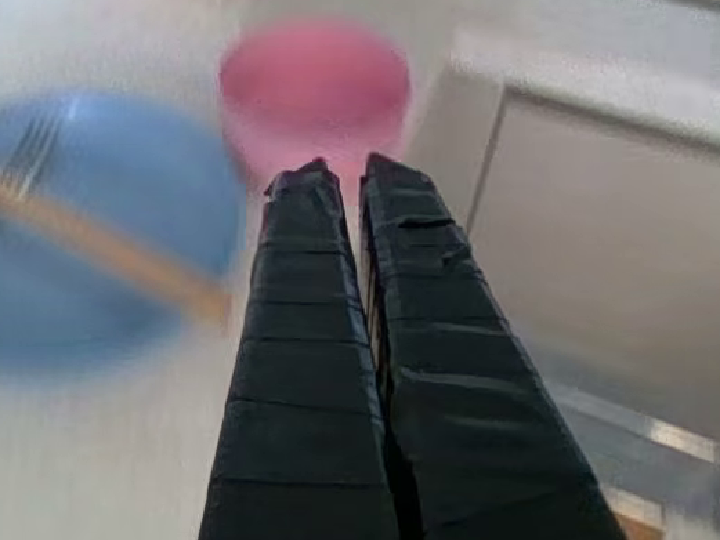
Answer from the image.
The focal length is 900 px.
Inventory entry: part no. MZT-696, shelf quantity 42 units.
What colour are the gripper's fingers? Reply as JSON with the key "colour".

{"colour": "black"}

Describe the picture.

A black-wrapped two-fingered gripper points toward a blurry pink bowl, with a blue plate and a wooden-handled fork to the left on a pale surface.

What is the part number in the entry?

MZT-696

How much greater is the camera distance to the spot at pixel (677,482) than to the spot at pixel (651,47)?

Roughly 329 millimetres farther from the camera.

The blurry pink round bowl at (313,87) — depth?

I'd say 562 millimetres.

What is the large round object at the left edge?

A blue plate

